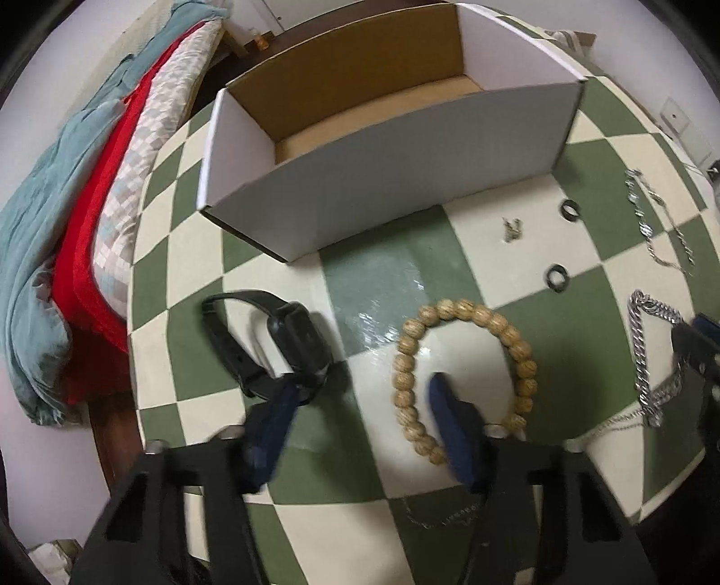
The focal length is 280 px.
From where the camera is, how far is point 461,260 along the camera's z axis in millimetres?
132

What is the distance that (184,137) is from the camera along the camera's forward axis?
26.5 centimetres

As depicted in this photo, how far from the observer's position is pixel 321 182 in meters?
0.107

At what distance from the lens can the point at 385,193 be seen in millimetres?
124

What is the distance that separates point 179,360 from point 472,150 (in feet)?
0.772

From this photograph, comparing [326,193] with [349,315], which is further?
[349,315]

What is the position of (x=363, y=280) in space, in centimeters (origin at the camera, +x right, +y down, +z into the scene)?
(0.1, -1.3, 14.6)

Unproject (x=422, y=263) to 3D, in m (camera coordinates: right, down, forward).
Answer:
(0.031, -0.022, 0.138)

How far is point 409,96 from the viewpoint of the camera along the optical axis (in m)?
0.162

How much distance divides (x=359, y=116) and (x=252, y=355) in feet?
0.601

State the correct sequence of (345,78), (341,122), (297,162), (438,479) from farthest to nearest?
(341,122), (345,78), (438,479), (297,162)

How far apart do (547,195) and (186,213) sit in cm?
28.9

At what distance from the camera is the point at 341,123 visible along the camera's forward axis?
6.84 inches

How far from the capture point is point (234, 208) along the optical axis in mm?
104

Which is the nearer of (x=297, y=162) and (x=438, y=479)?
(x=297, y=162)

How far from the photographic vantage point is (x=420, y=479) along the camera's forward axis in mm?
116

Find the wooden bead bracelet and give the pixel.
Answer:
(473, 315)

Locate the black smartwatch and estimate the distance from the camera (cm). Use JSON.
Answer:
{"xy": [288, 342], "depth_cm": 11.1}

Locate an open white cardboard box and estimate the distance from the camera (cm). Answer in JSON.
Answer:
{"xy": [383, 180], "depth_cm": 11.4}

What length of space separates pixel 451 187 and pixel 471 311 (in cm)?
6.4
